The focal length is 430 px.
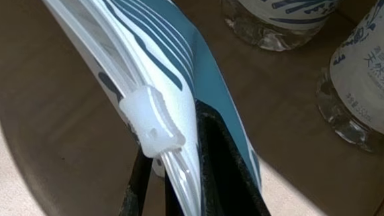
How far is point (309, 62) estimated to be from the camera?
293 millimetres

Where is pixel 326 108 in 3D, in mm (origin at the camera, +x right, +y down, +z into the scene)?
(78, 0, 263)

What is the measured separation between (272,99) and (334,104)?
35mm

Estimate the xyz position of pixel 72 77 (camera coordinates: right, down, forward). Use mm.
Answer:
(-67, -17, 230)

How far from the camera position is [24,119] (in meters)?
0.21

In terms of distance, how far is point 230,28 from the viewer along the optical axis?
0.29m

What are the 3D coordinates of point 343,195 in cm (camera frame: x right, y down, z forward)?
(8.2, 4.8, 24.0)

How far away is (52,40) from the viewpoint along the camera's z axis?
240mm

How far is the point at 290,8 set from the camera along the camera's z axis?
252mm

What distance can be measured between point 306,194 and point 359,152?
5.1 cm

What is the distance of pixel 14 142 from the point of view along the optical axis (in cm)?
19.9

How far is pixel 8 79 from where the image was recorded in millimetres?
218

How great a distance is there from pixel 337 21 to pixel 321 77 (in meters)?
0.08

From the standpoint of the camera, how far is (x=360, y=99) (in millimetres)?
235

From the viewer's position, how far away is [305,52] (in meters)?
0.30

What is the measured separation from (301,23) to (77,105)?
140 millimetres

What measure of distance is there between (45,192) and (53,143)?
0.085 ft
